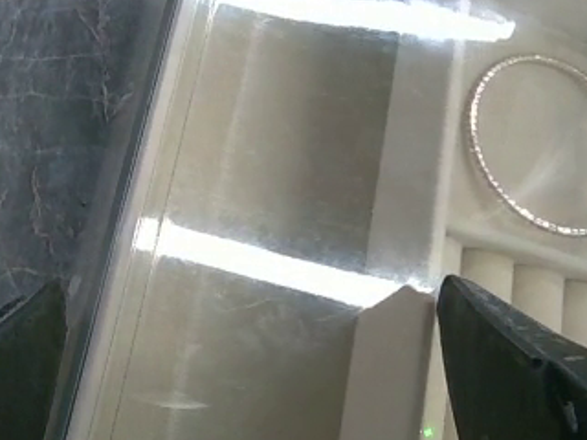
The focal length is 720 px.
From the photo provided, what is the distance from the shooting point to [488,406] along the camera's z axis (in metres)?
0.120

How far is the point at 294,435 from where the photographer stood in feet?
0.535

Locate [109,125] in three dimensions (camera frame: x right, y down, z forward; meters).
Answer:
(-0.063, -0.032, 0.242)

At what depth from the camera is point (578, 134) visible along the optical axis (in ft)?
0.665

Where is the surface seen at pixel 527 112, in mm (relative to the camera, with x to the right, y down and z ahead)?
(63, -29, 198)

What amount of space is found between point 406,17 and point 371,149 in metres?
0.042

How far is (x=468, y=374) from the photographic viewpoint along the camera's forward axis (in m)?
0.132

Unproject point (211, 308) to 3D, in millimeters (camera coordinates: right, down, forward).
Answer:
(-18, 20, 162)

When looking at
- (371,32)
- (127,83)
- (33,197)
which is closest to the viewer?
(371,32)

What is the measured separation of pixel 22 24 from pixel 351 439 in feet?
0.567

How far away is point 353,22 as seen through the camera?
0.635 feet

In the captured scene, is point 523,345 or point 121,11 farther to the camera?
point 121,11

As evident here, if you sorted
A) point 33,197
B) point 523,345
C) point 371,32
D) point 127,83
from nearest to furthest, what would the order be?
1. point 523,345
2. point 371,32
3. point 33,197
4. point 127,83

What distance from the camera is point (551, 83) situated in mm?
205

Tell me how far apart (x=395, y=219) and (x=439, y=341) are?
0.032 meters

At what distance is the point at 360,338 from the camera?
0.555 feet

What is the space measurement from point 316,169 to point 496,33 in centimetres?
6.9

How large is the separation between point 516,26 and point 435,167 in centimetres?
6.5

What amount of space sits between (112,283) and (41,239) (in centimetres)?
8.7

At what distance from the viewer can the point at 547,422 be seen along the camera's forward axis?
97mm

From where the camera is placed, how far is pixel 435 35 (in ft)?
0.612

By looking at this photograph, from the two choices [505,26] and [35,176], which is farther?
[35,176]
